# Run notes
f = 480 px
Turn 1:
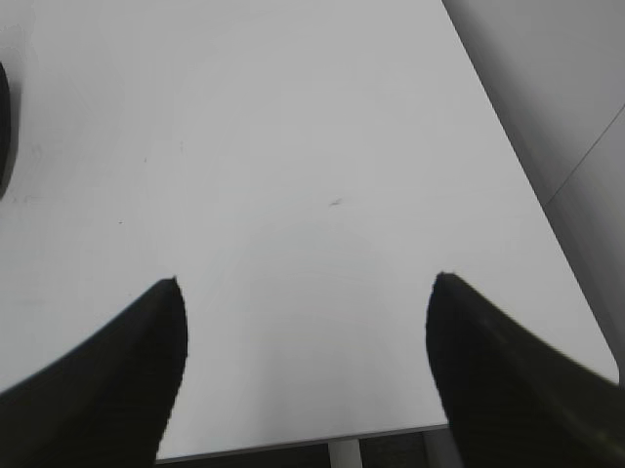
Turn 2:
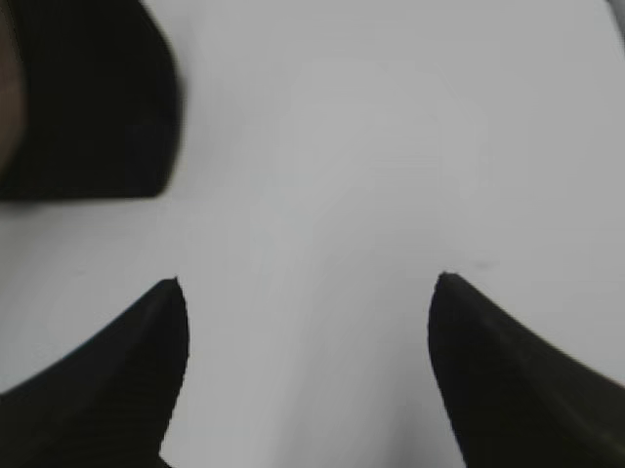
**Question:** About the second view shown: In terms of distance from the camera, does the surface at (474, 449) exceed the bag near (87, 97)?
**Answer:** no

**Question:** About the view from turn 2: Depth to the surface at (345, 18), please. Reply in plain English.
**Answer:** Depth: 548 mm.

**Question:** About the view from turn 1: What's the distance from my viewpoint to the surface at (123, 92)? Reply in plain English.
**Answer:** Approximately 457 mm.

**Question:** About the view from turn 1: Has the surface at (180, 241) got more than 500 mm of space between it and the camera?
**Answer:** no

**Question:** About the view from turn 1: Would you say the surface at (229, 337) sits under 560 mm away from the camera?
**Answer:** yes

